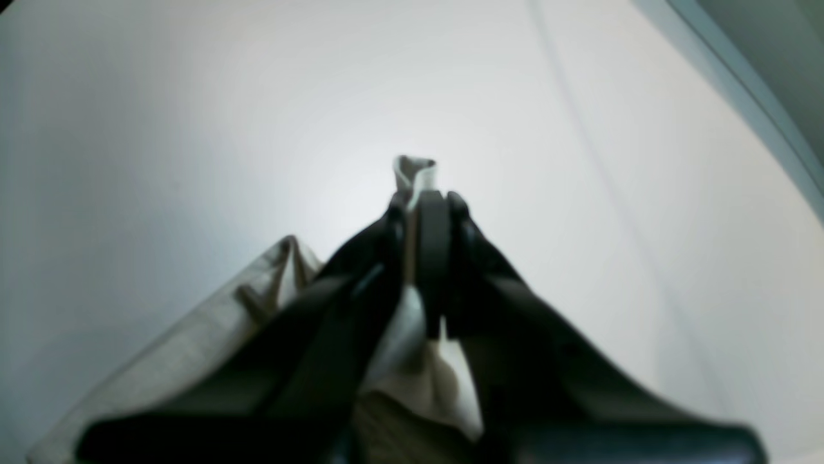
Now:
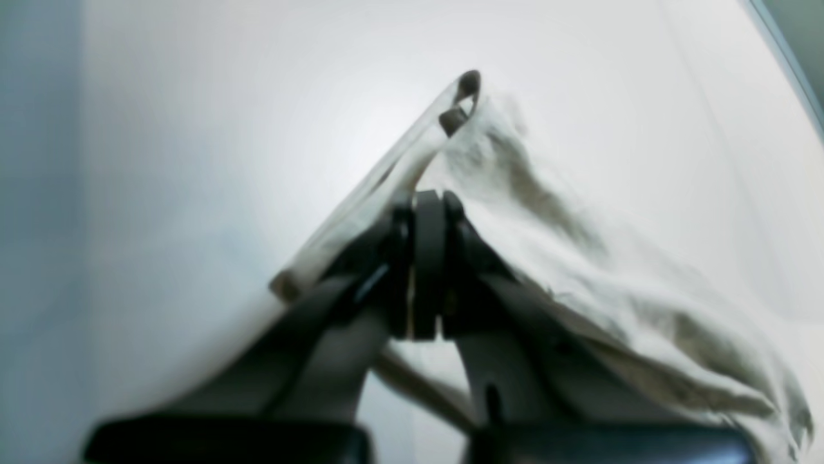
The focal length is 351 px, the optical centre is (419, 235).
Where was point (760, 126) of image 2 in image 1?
[724, 236]
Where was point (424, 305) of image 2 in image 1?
moved
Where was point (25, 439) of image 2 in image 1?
out of view
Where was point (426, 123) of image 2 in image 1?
[225, 293]
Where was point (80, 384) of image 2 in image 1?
out of view
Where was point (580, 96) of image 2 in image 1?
hidden
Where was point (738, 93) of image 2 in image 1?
[693, 200]
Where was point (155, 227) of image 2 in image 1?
out of view
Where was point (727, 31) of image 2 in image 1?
[688, 129]
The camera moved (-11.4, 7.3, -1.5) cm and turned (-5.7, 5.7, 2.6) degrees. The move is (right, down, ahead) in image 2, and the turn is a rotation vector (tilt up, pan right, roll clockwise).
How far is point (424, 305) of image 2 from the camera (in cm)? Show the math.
Same point in image 1: it moved, so can't triangulate
Depth by eye: about 10.0 cm
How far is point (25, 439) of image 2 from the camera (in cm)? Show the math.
Same point in image 1: out of view, so can't triangulate
Depth by eye: about 9.6 cm
